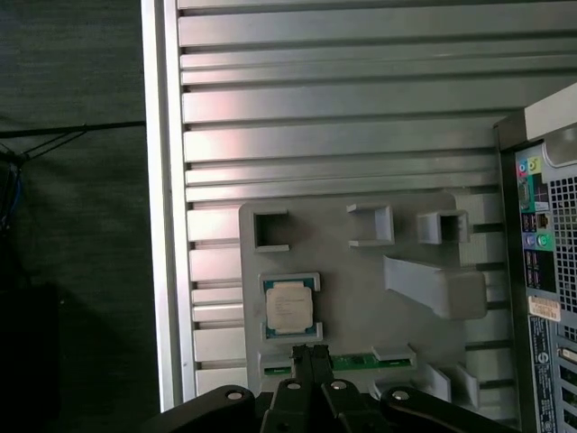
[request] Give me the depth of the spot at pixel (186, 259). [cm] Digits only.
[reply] 36
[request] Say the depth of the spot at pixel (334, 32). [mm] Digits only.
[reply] 368
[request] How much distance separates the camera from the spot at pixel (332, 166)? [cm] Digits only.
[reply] 36
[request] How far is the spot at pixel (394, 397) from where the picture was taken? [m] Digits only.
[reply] 0.10
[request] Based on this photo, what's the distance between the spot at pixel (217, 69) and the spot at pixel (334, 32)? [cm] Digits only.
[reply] 13
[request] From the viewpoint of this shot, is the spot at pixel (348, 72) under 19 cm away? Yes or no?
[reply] no
